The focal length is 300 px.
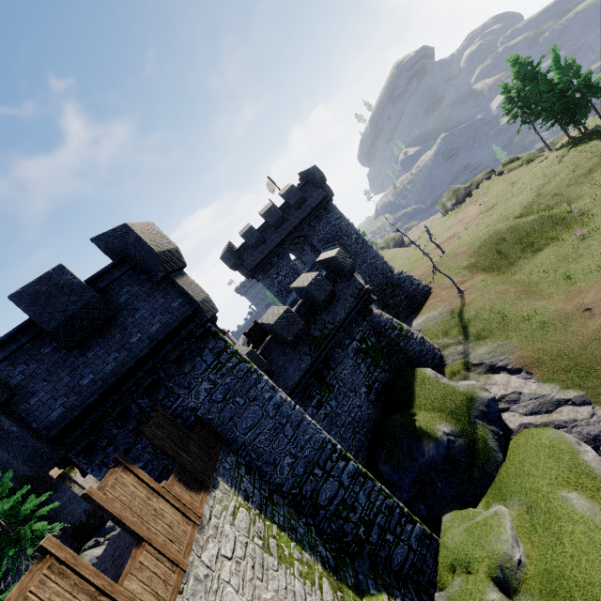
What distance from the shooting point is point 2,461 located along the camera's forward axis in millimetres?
23844

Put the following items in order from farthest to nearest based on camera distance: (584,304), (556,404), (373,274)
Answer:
(373,274), (584,304), (556,404)

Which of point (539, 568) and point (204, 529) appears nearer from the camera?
point (204, 529)

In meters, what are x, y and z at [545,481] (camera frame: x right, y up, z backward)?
(8.29, -6.13, -10.19)

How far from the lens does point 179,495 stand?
20.6 feet

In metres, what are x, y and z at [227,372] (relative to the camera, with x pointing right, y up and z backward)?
(-2.37, -2.34, -9.79)

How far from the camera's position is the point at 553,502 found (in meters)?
9.28

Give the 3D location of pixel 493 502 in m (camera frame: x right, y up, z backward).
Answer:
(7.49, -7.86, -11.66)

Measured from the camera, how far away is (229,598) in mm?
5488

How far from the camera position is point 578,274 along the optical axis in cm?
1758

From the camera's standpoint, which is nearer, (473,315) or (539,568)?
(539,568)

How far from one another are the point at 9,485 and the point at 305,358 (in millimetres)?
22545

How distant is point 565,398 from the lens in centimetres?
1284

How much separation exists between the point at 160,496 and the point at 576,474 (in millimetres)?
12549

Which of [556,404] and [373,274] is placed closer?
[556,404]

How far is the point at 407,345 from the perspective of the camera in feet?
63.1

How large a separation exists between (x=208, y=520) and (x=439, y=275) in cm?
2834

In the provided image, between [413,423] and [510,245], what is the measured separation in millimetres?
19117

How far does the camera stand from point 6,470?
23.9 m

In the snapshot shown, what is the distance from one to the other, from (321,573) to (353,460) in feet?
11.5

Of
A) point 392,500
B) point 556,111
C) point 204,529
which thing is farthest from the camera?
point 556,111

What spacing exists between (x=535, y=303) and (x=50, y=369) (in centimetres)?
2245

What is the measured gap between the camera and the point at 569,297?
16.8 meters
